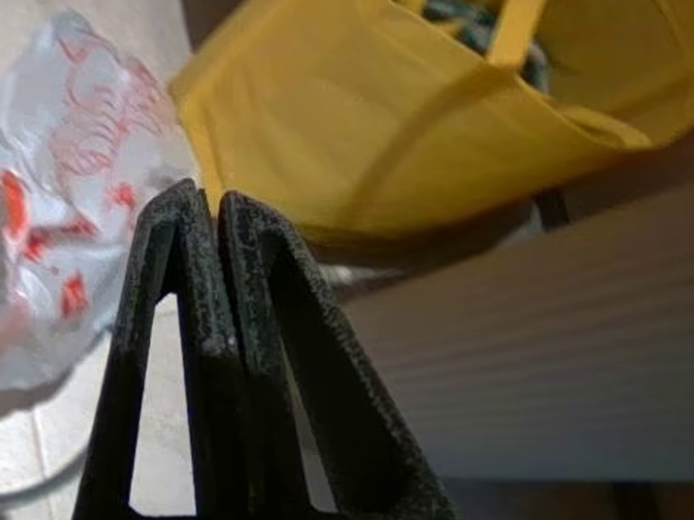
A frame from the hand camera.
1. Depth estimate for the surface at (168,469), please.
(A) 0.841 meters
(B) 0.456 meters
A
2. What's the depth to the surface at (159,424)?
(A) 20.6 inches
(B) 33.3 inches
B
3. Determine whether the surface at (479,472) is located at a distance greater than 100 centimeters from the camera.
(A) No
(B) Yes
A
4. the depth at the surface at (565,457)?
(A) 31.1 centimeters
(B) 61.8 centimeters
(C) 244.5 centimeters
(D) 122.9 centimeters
B
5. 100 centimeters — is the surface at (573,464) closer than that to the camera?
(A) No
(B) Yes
B
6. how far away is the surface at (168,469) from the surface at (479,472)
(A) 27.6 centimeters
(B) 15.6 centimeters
A
